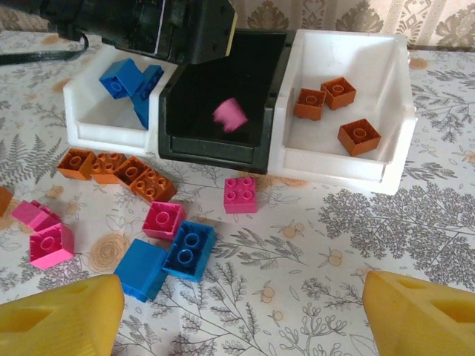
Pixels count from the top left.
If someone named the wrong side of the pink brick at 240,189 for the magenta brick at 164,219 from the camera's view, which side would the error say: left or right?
right
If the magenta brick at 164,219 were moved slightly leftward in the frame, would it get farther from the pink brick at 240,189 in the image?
yes
